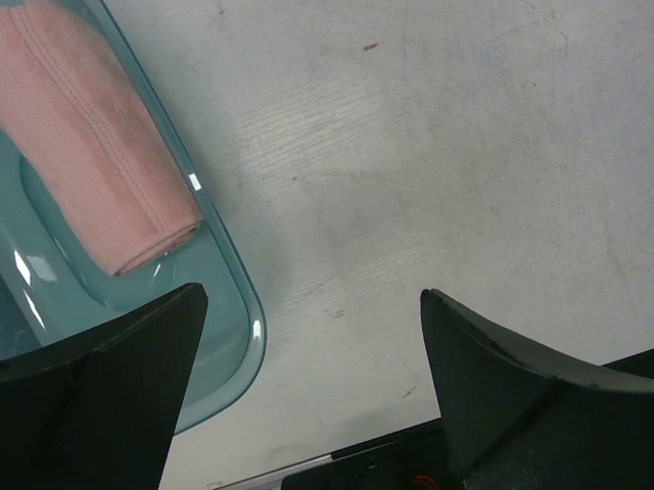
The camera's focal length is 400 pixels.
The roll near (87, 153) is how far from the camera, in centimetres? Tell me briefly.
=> The roll near (87, 153) sits about 26.9 centimeters away.
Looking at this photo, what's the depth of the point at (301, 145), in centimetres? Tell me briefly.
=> It's roughly 34.3 centimeters from the lens.
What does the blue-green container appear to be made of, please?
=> It appears to be made of smooth, shiny plastic.
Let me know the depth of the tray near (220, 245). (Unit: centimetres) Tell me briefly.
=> The depth is 31.2 centimeters.
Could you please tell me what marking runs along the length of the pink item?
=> Lines of stitching
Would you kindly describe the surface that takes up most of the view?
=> It is a flat, pale grey or whitish surface with scuffs and small marks.
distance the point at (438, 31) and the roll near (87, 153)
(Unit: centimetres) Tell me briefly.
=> Around 28.1 centimeters.
